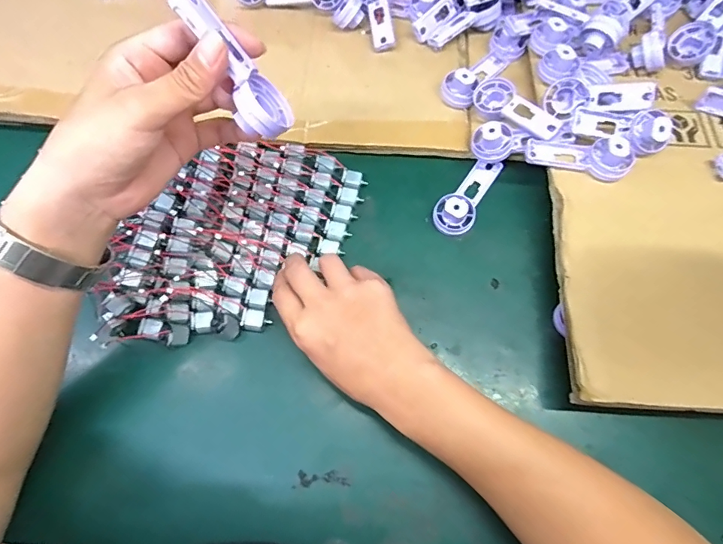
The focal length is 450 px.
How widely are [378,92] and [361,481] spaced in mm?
395

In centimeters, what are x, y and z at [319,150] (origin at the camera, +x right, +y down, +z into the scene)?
(-4.4, -12.6, 46.3)

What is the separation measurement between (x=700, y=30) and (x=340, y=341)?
1.610 ft

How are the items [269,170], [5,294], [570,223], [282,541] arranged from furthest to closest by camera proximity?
1. [269,170]
2. [570,223]
3. [282,541]
4. [5,294]

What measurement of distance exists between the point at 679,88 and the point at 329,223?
0.39 m

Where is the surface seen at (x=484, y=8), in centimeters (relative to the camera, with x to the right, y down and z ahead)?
(13.8, -29.6, 50.7)

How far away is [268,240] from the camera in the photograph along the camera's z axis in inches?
16.76

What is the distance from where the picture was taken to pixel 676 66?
481 mm

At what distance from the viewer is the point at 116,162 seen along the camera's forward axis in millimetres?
251

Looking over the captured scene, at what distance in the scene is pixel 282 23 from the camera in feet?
1.74

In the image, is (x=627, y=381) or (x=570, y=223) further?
(x=570, y=223)

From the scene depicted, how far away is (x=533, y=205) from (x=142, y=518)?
444mm

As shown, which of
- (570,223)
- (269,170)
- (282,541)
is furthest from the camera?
(269,170)

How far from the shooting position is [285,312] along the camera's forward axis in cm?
34.6

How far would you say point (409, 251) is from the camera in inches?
17.36

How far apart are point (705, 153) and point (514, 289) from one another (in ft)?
0.74

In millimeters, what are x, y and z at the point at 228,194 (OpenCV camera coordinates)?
(-127, -74, 428)

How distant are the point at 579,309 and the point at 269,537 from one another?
316mm

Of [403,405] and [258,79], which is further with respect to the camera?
[403,405]

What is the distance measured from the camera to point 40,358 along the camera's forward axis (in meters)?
0.30

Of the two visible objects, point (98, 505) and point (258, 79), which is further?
point (98, 505)

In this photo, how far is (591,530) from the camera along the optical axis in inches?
11.54

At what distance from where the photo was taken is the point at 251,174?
0.44m
